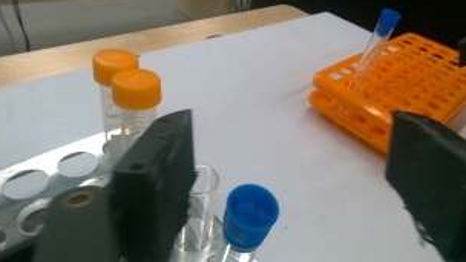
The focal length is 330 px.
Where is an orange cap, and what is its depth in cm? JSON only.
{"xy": [134, 83], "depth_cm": 14.1}
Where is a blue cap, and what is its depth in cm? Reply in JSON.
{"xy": [252, 212], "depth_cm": 10.3}
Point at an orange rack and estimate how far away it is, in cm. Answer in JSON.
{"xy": [419, 83], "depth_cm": 36.4}
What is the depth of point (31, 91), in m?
0.326
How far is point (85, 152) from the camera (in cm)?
17.9
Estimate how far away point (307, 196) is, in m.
0.276
